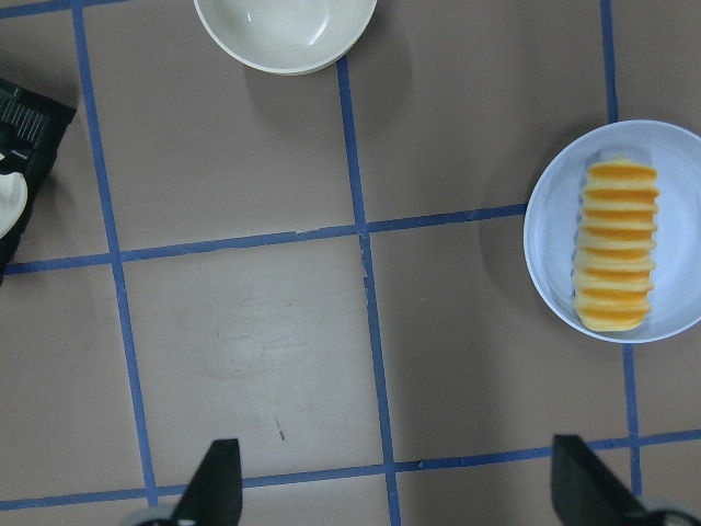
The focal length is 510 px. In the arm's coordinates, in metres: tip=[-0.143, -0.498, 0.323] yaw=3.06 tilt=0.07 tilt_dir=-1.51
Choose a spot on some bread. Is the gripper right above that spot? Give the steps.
Bread: pixel (615, 265)
Where the gripper would land: (373, 309)
Gap right in the picture ≈ 0.208 m
Gap up in the picture ≈ 0.039 m
Picture right, in the arm's axes = (cos(yaw), sin(yaw)) = (cos(3.06), sin(3.06)) = (-0.997, 0.082)
Picture up, in the arm's axes = (-sin(yaw), cos(yaw)) = (-0.082, -0.997)
Move = gap right × picture right + gap up × picture up = 0.208 × (-0.997, 0.082) + 0.039 × (-0.082, -0.997) = (-0.211, -0.022) m
Goal = tip + move = (-0.143, -0.498) + (-0.211, -0.022) = (-0.354, -0.520) m
Distance to move = √((-0.211)² + (-0.022)²) = 0.212 m
Lined up (within 0.02 m)? 0.212 ≥ 0.02, so no
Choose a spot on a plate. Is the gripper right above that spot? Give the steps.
Plate: pixel (663, 145)
Where the gripper would land: (373, 309)
Gap right in the picture ≈ 0.266 m
Gap up in the picture ≈ 0.146 m
Picture right, in the arm's axes = (cos(yaw), sin(yaw)) = (cos(3.06), sin(3.06)) = (-0.997, 0.082)
Picture up, in the arm's axes = (-sin(yaw), cos(yaw)) = (-0.082, -0.997)
Move = gap right × picture right + gap up × picture up = 0.266 × (-0.997, 0.082) + 0.146 × (-0.082, -0.997) = (-0.277, -0.124) m
Goal = tip + move = (-0.143, -0.498) + (-0.277, -0.124) = (-0.420, -0.622) m
Distance to move = √((-0.277)² + (-0.124)²) = 0.303 m
Lined up (within 0.02 m)? 0.303 ≥ 0.02, so no
